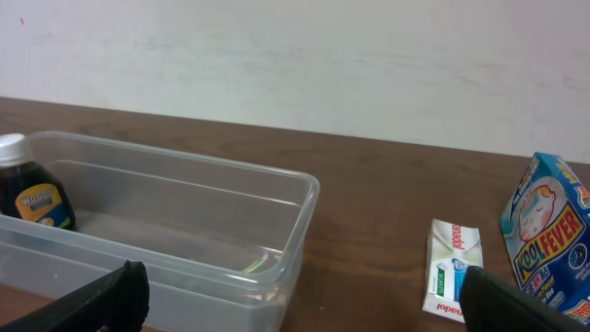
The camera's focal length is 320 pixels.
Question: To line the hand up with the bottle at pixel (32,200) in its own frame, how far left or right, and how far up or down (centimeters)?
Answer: Go 25.8 centimeters to the left and 7.5 centimeters down.

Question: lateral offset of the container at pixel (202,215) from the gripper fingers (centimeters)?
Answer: I'd say 11.4 centimeters to the left.

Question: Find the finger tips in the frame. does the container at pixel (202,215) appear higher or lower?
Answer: The container at pixel (202,215) is higher in the frame.

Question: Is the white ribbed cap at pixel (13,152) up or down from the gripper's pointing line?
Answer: Move down.

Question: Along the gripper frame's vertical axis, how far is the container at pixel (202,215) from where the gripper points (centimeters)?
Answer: The gripper should go 11.6 centimeters down.

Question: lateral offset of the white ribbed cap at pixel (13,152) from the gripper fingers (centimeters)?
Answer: I'd say 26.1 centimeters to the left.

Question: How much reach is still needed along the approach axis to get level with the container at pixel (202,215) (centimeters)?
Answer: 22.7 centimeters more.

